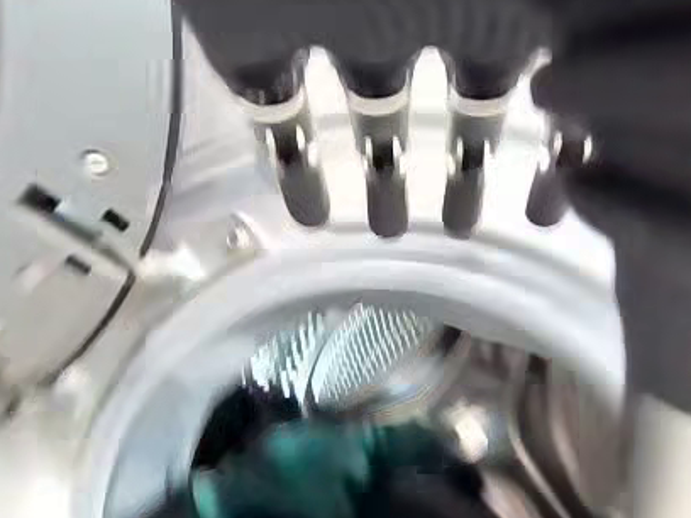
Prompt: I'd like the distance from the camera to point [598, 210]. Measure in centimetres. Digits only.
Response: 7.1

Prompt: Depth of point [663, 286] from the viewer (centimetres)? Digits only.
Response: 6.6

Prompt: which of point [602, 146] and point [241, 41] does the camera see from farther away
Response: point [241, 41]

Prompt: What's the additional depth of point [48, 263] compared with point [248, 34] (centimetres)? Digits only.
Response: 13.8

Prompt: Q: distance between point [248, 34] and point [663, 286] (centimetres)? Digits only.
Response: 6.8

Prompt: Check: point [87, 78] nearer than 40 centimetres to camera?
Response: Yes.

Prompt: Say how far point [598, 210] is from point [48, 263]. Measure in centimetres. Digits only.
Response: 21.0

Prompt: In three-dimensional space, how far apart are point [602, 146] and point [241, 41] (centimetres)? Digits only.
Response: 5.4

